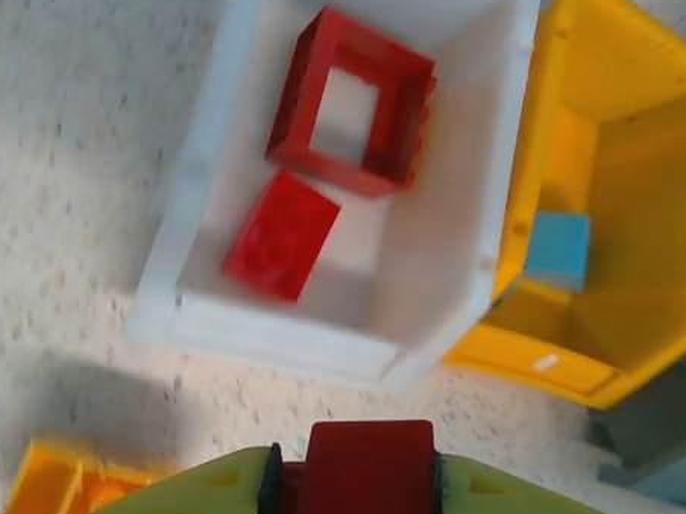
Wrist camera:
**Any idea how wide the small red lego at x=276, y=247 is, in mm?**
The small red lego at x=276, y=247 measures 33 mm across.

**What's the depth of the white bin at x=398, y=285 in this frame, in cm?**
The camera sees the white bin at x=398, y=285 at a depth of 26.7 cm.

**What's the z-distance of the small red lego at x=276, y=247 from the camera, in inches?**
Measured from the camera, the small red lego at x=276, y=247 is 9.5 in away.

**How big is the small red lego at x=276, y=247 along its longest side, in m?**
A ruler laid along the small red lego at x=276, y=247 would read about 0.048 m.

